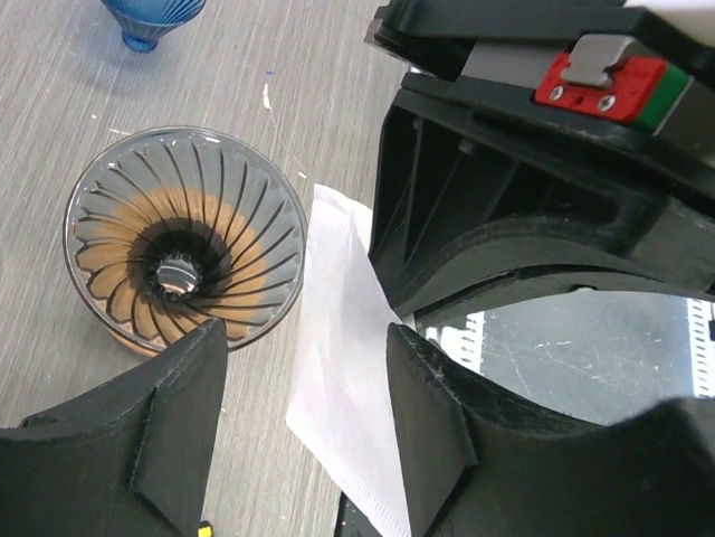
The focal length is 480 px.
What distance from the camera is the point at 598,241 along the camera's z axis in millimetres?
82

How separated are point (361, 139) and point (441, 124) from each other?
1.315 feet

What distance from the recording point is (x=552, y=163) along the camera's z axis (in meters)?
0.090

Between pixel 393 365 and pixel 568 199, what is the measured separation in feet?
0.207

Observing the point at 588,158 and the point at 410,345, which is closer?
the point at 588,158

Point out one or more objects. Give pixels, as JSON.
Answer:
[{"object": "filter", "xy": [342, 335]}]

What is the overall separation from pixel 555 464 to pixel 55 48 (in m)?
0.497

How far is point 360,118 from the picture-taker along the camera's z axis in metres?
0.530

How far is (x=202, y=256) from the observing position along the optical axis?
0.279 m

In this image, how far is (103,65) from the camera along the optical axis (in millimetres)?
414

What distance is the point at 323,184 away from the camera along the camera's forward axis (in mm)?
488

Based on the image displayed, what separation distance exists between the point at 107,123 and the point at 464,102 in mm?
394

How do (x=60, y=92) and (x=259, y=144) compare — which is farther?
(x=259, y=144)

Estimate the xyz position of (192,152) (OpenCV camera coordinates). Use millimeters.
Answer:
(-81, -57, 231)

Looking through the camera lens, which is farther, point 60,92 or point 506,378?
point 506,378

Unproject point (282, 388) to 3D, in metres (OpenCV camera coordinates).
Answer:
(-0.066, 0.104, 0.412)

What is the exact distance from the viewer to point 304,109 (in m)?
0.500

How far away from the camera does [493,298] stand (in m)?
0.139
